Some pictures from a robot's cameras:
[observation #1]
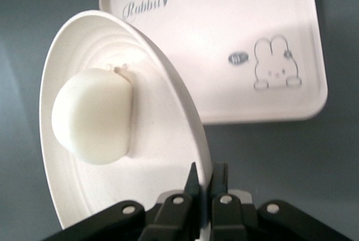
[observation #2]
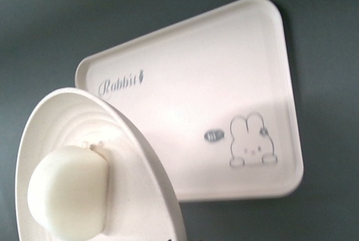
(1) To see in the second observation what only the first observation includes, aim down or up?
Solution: Down.
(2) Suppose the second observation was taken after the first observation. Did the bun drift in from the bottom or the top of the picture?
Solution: The top.
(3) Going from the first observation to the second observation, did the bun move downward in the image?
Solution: Yes.
